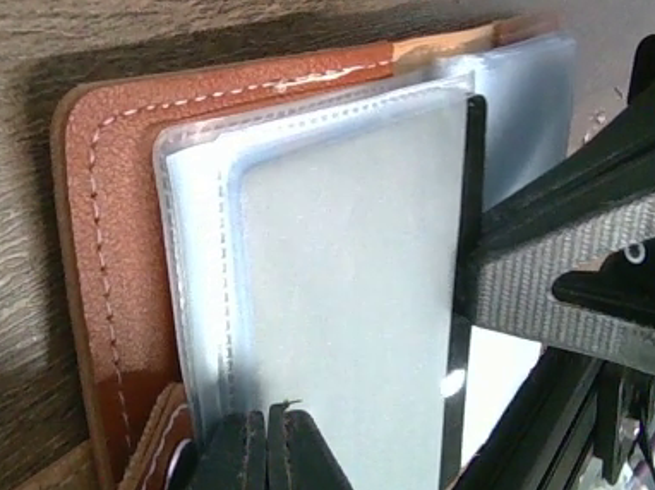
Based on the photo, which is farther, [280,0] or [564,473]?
[564,473]

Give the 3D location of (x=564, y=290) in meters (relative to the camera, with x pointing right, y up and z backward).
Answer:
(0.044, -0.008, -0.131)

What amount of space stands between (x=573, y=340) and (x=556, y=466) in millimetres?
179

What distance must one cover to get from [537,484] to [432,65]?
0.665 ft

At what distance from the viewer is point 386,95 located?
0.102m

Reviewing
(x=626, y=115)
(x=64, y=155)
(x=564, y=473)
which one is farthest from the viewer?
(x=564, y=473)

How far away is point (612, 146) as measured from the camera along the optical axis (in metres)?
0.136

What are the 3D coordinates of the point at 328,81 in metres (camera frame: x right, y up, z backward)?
(0.000, 0.023, -0.093)

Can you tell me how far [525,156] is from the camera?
0.496 feet

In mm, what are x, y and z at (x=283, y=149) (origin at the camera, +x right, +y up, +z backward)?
(-6, 12, -86)

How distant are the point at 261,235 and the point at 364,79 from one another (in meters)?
0.031

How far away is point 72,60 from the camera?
6.9cm

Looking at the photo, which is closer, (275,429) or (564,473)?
(275,429)

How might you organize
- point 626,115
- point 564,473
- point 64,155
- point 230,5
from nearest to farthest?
point 64,155, point 230,5, point 626,115, point 564,473

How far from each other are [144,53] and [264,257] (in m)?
0.030

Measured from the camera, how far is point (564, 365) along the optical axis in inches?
11.82

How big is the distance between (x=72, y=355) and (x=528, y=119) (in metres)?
0.110

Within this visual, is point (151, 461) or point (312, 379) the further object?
point (312, 379)

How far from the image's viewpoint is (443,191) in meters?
0.121

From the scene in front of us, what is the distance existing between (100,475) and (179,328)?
0.019 m

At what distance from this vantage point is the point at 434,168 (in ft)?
0.383

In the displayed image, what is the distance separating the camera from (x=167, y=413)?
80mm

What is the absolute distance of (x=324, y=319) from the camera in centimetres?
10.1
